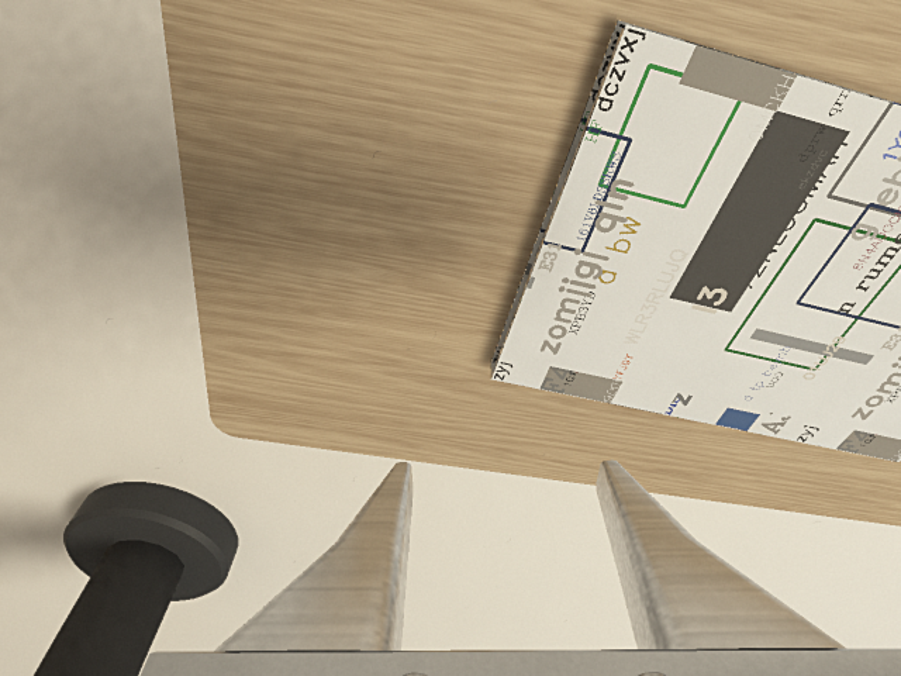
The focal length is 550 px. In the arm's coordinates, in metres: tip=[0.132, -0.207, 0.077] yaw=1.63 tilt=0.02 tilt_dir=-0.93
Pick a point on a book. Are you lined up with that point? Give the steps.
Book: pixel (721, 251)
Where the gripper would land: (488, 253)
Offset right in the image ≈ 0.084 m
Offset up in the image ≈ 0.007 m
Image right, in the arm's axes = (cos(yaw), sin(yaw)) = (cos(1.63), sin(1.63)) = (-0.059, 0.998)
Image up, in the arm's axes = (-sin(yaw), cos(yaw)) = (-0.998, -0.059)
Move = offset right × image right + offset up × image up = 0.084 × (-0.059, 0.998) + 0.007 × (-0.998, -0.059) = (-0.012, 0.083) m
Target = tip + move = (0.132, -0.207) + (-0.012, 0.083) = (0.120, -0.124) m
Distance to move = √((-0.012)² + 0.083²) = 0.084 m
Lined up (within 0.02 m)? 0.084 ≥ 0.02, so no
